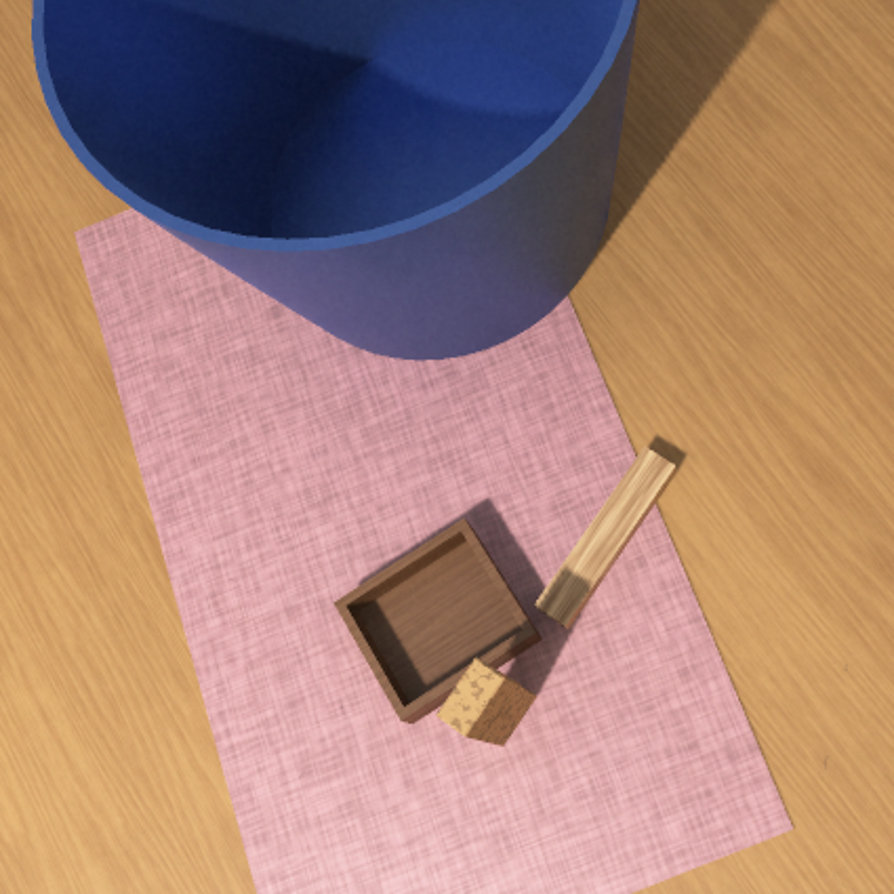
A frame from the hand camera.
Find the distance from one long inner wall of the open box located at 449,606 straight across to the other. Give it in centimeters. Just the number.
5.3
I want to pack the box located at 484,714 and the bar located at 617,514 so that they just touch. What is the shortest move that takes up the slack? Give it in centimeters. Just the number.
3.2
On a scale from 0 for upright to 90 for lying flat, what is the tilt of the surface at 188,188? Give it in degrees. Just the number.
9
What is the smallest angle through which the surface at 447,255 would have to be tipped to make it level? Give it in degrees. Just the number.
82
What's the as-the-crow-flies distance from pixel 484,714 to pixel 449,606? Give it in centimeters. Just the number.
9.6
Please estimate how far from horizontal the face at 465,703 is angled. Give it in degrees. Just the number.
0
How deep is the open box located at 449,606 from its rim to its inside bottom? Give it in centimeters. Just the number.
1.8
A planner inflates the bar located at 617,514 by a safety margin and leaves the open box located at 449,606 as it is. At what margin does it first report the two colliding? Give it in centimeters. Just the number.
0.5
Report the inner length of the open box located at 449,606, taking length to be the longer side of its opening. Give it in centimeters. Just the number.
6.1
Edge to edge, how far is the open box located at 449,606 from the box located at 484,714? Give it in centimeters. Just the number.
0.7
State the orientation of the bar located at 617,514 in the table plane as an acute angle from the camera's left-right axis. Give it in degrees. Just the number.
53
